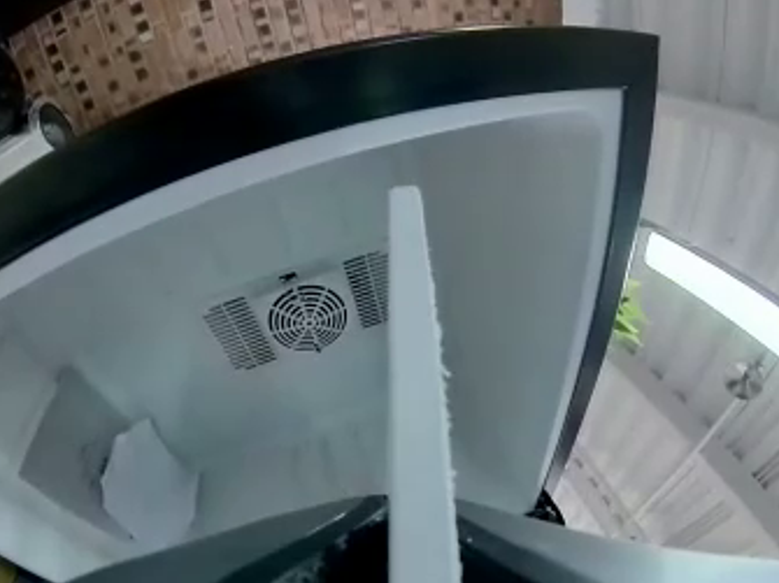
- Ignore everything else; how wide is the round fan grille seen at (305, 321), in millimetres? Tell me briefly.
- To fit around the round fan grille seen at (305, 321), the fingers should spread 75 mm.
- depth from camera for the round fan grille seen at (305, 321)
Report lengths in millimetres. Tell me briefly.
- The camera is separated from the round fan grille seen at (305, 321) by 332 mm.
